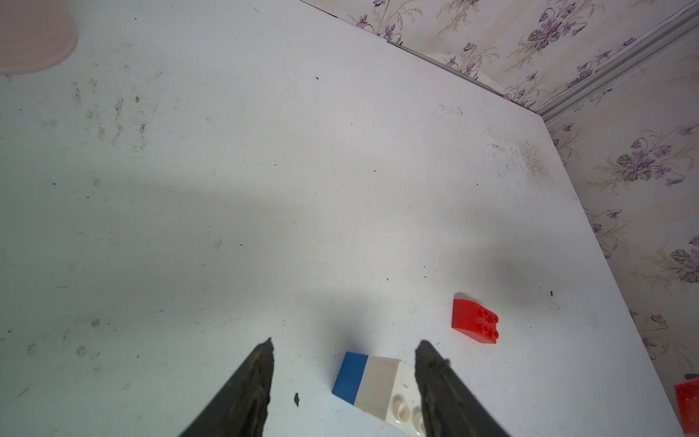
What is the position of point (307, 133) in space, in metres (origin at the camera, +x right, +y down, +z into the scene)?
(-0.044, -0.089, 0.283)

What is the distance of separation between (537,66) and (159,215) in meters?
0.797

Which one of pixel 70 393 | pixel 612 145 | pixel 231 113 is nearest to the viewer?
pixel 70 393

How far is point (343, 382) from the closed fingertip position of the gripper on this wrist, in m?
0.127

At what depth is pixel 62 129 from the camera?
18.2cm

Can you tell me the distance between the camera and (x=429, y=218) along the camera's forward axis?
324 mm

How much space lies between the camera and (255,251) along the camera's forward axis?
213mm

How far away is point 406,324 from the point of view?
0.254 meters

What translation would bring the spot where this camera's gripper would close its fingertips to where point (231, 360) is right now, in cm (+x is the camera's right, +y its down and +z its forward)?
(-8.4, 4.9, 8.4)

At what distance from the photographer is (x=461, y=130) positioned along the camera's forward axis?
444 mm

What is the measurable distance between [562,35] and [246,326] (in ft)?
2.543

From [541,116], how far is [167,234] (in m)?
0.922

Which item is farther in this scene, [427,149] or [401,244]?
[427,149]

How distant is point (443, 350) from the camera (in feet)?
0.867

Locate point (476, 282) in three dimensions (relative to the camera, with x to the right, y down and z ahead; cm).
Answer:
(17.2, 8.2, 32.3)

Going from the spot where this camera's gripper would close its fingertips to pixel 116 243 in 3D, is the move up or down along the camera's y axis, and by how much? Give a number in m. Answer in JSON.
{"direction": "up", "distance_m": 0.032}

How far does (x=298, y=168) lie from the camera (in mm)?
262

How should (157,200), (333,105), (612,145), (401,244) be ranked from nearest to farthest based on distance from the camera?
1. (157,200)
2. (401,244)
3. (333,105)
4. (612,145)

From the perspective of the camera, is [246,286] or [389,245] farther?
[389,245]

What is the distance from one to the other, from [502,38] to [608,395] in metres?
0.628

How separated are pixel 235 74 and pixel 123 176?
5.86 inches

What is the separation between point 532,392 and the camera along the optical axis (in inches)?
11.83

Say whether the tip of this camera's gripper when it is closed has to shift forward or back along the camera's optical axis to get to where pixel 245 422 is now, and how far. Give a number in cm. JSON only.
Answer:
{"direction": "back", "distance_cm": 2.4}

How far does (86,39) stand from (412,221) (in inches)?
14.04

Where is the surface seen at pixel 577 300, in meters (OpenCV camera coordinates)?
(0.400, 0.137, 0.420)

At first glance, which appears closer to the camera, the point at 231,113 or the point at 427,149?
the point at 231,113

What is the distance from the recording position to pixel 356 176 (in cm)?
29.4
